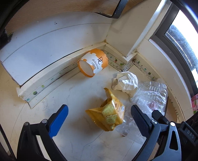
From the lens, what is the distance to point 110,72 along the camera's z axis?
213mm

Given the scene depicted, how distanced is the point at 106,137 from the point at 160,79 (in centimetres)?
27.9

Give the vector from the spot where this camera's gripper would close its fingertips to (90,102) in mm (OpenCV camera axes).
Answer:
(-15, 4, 27)

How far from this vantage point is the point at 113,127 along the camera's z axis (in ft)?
0.350

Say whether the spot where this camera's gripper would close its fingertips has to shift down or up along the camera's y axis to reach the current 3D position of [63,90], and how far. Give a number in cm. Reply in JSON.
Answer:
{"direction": "up", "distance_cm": 2.1}

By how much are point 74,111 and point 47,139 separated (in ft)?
0.324

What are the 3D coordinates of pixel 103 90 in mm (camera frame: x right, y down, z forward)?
(11, 14, 180)

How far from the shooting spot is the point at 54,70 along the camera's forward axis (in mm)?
135

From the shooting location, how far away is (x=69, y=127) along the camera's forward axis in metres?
0.120

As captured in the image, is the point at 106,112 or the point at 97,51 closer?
the point at 106,112

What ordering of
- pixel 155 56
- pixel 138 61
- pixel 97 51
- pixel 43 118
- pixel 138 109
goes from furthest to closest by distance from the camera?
pixel 138 61 > pixel 155 56 > pixel 97 51 > pixel 43 118 > pixel 138 109

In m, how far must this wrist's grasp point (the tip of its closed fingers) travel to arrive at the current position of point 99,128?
0.055

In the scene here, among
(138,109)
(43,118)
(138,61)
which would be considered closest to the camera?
(138,109)

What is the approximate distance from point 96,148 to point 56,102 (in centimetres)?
12.3

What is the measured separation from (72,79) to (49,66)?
62 mm

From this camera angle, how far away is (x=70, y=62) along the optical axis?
15.8 centimetres

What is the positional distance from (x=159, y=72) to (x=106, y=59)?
24.2 cm

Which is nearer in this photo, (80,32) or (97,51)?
(80,32)

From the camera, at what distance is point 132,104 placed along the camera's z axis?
17.3 centimetres

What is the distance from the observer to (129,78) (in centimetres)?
17.1

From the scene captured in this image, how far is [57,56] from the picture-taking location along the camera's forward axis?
130 mm

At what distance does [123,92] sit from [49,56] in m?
0.188

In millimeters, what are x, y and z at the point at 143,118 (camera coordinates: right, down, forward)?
(53, 40, 72)

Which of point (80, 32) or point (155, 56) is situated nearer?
point (80, 32)

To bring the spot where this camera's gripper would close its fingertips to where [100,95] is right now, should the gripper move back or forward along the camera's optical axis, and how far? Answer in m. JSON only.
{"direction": "forward", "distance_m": 0.040}

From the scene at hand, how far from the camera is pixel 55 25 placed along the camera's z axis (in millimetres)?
74

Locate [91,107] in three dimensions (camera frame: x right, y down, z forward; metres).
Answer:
(-0.014, 0.048, 0.152)
